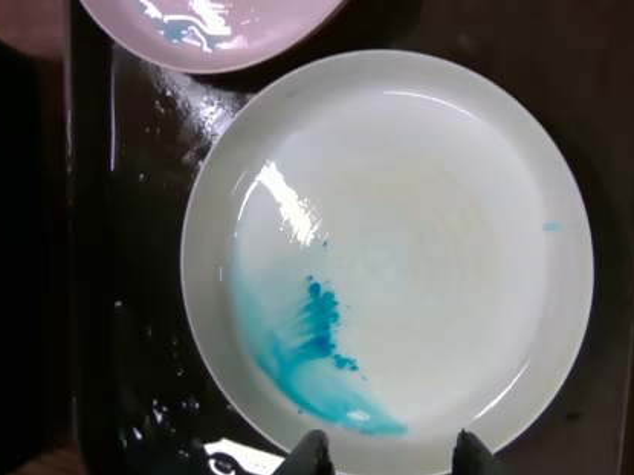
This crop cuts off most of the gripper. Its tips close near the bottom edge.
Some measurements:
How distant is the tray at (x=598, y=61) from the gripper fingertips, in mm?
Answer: Measured at the fingertips, my distance to the tray at (x=598, y=61) is 183 mm.
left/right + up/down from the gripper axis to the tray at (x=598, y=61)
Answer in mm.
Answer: Aligning the claw with the tray at (x=598, y=61) in the gripper's frame takes 84 mm right and 66 mm up.
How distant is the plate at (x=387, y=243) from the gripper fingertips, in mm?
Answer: Measured at the fingertips, my distance to the plate at (x=387, y=243) is 142 mm.
